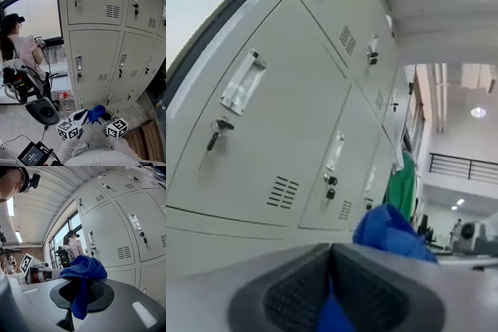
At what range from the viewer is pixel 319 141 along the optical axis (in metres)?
0.424

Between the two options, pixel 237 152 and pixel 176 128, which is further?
pixel 237 152

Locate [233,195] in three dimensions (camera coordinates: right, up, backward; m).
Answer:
(-0.166, -0.052, -0.271)

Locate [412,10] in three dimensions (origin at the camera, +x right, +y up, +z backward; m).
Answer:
(0.805, 1.508, -1.293)

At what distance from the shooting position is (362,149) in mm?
615

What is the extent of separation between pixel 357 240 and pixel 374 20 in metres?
0.752

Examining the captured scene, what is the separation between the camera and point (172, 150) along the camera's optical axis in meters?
0.185

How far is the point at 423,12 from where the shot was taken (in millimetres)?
1254

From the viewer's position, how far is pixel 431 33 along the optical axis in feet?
4.630

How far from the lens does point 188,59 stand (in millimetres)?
625

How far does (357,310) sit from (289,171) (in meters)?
0.308

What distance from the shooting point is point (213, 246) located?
250mm

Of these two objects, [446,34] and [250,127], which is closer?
[250,127]

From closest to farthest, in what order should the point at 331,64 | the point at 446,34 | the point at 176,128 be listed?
the point at 176,128 → the point at 331,64 → the point at 446,34

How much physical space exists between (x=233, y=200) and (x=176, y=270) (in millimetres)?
151

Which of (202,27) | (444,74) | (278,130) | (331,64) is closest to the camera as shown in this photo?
(278,130)

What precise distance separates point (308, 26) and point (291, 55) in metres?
0.094

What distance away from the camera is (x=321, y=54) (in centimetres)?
37.1

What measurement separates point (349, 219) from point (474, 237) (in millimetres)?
507

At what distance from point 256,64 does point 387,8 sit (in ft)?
6.212

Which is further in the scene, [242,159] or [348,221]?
[348,221]

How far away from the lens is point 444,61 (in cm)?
145.3

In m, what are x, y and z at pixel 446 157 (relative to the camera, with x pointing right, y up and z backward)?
(4.031, 0.276, -5.654)
